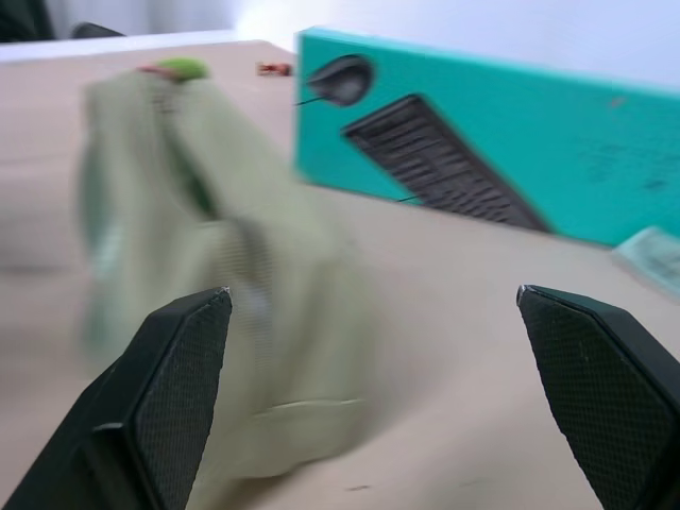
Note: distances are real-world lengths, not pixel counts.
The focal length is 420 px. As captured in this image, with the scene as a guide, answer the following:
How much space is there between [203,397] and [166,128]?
0.131 metres

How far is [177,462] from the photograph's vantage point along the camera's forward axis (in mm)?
68

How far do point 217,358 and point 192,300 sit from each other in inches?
0.56

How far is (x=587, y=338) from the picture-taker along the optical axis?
76 millimetres

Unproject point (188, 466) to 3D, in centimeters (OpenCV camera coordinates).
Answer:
(-2.6, 3.7, 7.3)

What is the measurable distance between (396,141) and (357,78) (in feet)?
0.244

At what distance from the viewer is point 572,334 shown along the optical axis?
0.080 metres

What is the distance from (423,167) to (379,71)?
0.106 metres

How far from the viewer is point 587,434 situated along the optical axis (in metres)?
0.076

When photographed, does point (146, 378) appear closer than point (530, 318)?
Yes

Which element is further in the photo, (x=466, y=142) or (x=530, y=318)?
(x=466, y=142)

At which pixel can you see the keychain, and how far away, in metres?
[183, 69], 0.194 metres

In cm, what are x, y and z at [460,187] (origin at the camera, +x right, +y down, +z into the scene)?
(13.1, -7.1, 44.6)

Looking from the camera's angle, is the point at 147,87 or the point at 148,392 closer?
the point at 148,392

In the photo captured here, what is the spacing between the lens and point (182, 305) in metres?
0.082

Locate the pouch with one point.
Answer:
[234, 275]

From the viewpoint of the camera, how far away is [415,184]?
454 mm

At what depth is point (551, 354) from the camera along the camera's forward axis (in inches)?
3.48

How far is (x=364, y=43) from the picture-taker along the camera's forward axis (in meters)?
0.394
